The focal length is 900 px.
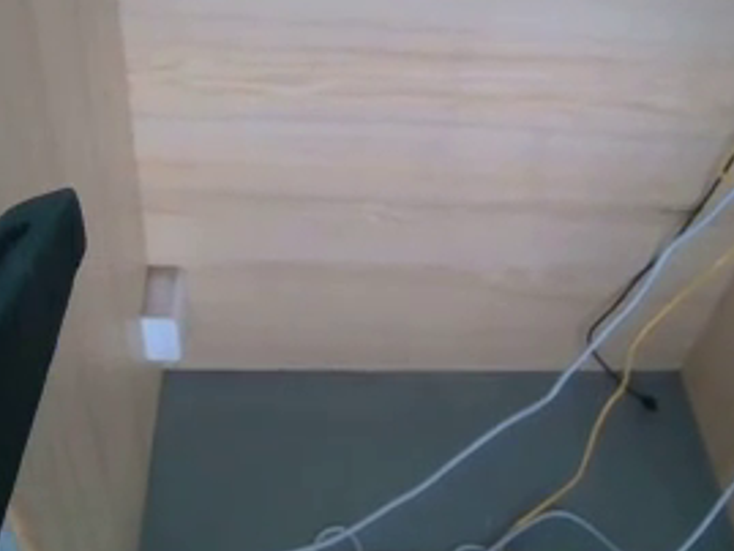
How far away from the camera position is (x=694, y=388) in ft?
3.98

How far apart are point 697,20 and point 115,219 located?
1.863 feet

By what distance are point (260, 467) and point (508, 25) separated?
22.81 inches

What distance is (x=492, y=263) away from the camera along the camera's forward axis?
3.548ft

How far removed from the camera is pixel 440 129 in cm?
93.2

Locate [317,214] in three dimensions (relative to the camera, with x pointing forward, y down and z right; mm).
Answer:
(1001, -64, -55)

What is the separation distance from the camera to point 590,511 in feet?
3.64

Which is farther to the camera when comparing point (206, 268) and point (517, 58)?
point (206, 268)

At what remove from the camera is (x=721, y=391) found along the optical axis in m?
1.15

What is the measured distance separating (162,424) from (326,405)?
200 millimetres

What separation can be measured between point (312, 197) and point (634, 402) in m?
0.53

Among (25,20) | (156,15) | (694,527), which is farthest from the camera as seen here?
(694,527)

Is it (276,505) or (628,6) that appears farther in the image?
(276,505)

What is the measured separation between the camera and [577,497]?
111.8cm

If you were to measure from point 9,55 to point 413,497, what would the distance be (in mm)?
761

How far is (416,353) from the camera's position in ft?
3.91

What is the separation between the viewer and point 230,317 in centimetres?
111.2

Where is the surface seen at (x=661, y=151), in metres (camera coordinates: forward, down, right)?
(0.980, -0.130, 0.311)

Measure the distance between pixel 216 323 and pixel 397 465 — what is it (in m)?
0.28

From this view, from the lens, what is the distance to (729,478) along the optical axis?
1131mm

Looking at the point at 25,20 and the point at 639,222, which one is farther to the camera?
the point at 639,222

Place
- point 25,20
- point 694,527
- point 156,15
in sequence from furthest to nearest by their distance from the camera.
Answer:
1. point 694,527
2. point 156,15
3. point 25,20

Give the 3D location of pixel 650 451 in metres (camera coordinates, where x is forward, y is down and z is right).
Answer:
(1.170, 0.223, 0.355)
